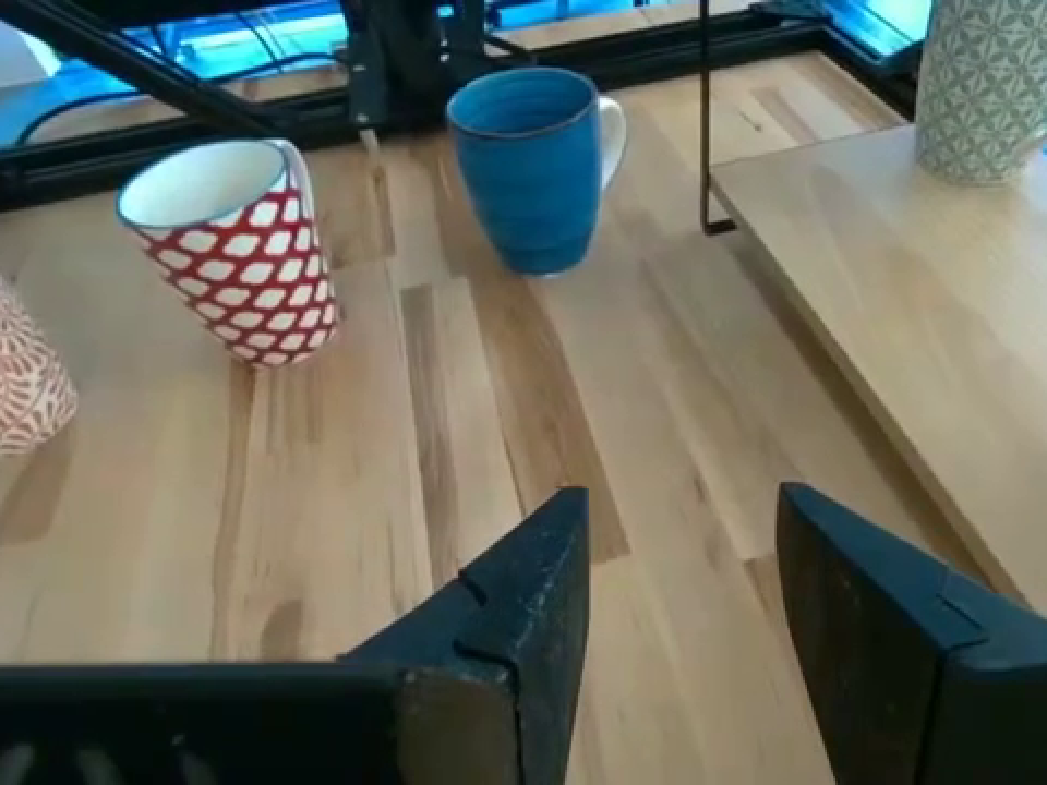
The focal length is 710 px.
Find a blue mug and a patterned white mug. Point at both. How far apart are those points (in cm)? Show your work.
Blue mug: pixel (522, 186), depth ≈ 39.7 cm
Patterned white mug: pixel (1006, 44), depth ≈ 34.6 cm
Gap across the image ≈ 25.2 cm
Depth gap = 39.7 − 34.6 = 5.1 cm
Straight-line distance = √(gap across the image² + depth gap²) = √(25.2² + 5.1²) = 25.7 cm
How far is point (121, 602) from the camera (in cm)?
31.6
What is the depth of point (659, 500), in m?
0.334
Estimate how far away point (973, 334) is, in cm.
32.9
